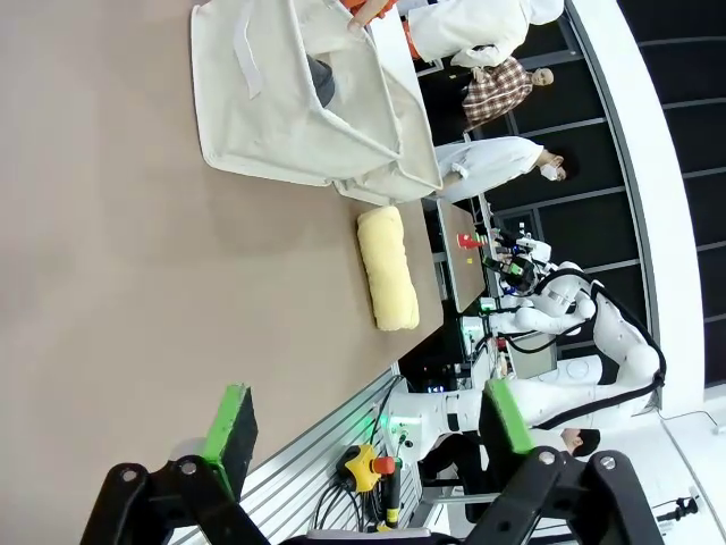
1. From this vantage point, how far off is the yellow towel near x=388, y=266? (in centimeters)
Approximately 69 cm.
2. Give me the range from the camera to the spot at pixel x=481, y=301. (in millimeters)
I'd estimate 2616 mm.
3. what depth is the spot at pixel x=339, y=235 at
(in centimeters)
Approximately 66 cm.
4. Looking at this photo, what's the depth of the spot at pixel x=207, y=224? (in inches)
About 15 in.
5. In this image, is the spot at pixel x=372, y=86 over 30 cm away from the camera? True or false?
True
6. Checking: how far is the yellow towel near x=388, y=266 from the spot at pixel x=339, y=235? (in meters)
roughly 0.10 m
